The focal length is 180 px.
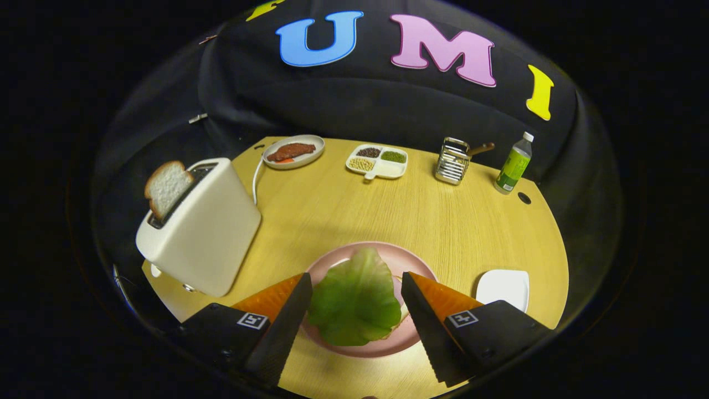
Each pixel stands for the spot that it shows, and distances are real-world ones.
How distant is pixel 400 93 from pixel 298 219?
20.38 inches

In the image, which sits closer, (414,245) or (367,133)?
(414,245)

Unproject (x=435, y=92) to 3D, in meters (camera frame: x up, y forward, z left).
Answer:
(0.411, 0.424, -0.240)

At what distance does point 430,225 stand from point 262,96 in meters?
0.799

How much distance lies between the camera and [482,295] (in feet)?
0.659

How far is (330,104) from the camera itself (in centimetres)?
53.5

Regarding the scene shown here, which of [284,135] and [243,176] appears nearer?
[243,176]

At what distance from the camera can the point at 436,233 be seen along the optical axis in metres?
0.309

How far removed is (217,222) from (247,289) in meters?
0.125

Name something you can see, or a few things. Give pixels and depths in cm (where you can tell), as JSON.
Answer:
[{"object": "metal rack", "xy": [453, 160], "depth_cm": 39.6}, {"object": "white tray", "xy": [503, 287]}, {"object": "green bottle", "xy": [514, 165]}, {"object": "wooden table", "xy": [343, 210], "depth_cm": 34.9}, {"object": "cream toaster", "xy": [208, 233], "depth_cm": 17.5}, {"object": "pink plate", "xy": [412, 266], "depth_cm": 24.3}]

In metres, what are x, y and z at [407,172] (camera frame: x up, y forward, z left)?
(0.104, 0.460, -0.128)

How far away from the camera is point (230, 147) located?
0.726 meters

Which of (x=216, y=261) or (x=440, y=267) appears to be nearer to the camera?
(x=216, y=261)

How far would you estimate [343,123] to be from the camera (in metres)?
0.585

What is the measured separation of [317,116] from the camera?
0.582 metres

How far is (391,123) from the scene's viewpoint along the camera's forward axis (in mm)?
550

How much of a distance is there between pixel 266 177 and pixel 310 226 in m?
0.246

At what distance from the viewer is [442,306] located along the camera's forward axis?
0.085m
